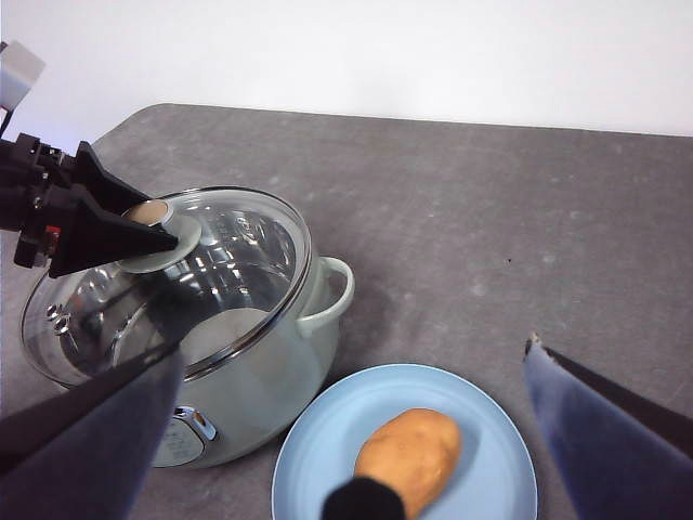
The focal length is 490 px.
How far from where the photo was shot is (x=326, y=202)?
2.240ft

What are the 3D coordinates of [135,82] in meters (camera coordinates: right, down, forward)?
(-0.450, -0.360, 1.007)

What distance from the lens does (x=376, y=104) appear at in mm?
822

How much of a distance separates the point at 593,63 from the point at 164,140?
2.332 ft

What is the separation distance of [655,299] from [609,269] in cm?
5.4

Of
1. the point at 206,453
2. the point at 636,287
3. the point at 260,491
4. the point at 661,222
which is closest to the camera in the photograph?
the point at 206,453

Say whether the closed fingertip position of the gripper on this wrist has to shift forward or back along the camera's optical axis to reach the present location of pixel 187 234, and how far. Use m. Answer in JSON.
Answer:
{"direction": "forward", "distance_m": 0.263}

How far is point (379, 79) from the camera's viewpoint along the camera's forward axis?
0.785m

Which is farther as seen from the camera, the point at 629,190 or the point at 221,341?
the point at 629,190

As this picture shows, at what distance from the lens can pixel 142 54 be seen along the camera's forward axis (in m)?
0.943

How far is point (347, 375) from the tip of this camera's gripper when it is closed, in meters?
0.353

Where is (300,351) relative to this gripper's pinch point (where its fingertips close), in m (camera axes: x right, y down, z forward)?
(-0.044, 0.050, 0.262)

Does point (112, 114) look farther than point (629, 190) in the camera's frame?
Yes

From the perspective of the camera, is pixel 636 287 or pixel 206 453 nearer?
pixel 206 453

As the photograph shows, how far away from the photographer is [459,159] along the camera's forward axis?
0.705 metres

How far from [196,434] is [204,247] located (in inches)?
7.99

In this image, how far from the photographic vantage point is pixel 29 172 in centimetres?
32.9

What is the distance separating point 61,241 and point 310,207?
374mm

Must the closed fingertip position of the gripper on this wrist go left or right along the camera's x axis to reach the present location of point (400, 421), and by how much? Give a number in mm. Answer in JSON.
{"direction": "right", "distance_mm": 34}

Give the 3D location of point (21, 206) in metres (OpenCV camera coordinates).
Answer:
(-0.220, -0.034, 0.322)

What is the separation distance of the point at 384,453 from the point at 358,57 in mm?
620

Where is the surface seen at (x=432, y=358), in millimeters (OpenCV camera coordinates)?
(75, 97, 475)

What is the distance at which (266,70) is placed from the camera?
0.859m

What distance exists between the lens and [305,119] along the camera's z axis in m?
0.869

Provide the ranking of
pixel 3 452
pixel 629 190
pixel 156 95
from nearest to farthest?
pixel 3 452, pixel 629 190, pixel 156 95

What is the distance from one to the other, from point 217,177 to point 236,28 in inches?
10.23

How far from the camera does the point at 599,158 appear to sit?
2.138 ft
